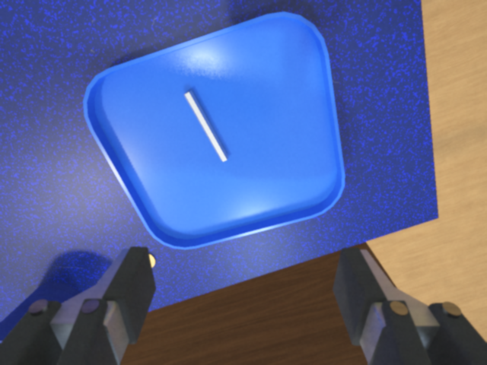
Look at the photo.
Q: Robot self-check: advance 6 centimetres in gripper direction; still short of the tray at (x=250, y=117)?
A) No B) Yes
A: B
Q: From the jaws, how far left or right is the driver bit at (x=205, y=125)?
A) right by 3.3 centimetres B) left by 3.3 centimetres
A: B
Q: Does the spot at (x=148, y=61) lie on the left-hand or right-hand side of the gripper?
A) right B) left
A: B
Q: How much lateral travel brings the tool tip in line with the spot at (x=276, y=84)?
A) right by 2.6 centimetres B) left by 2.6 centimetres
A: A
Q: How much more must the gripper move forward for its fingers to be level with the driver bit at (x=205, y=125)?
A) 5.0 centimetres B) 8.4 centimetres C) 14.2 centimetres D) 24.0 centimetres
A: C
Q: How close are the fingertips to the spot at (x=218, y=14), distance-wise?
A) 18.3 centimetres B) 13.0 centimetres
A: A
